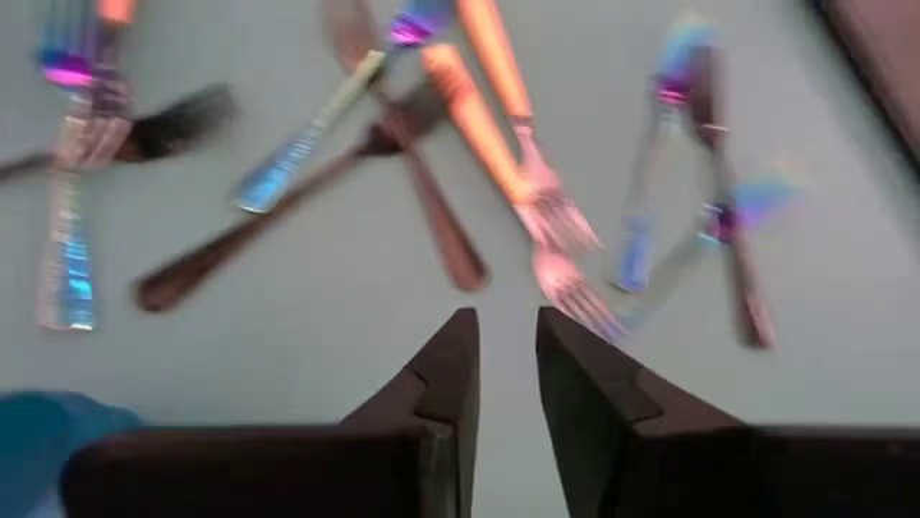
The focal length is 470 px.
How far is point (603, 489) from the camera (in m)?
0.070
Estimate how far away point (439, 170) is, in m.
0.277
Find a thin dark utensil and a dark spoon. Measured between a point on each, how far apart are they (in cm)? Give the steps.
Thin dark utensil: at (164, 288), depth ≈ 23.0 cm
Dark spoon: at (755, 325), depth ≈ 29.6 cm
Offset in the image plane ≈ 33.9 cm
Depth offset = 29.6 - 23.0 = 6.6 cm
Distance = sqrt(offset in the image plane^2 + depth offset^2) = sqrt(33.9^2 + 6.6^2) = 34.5 cm
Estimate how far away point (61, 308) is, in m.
0.219
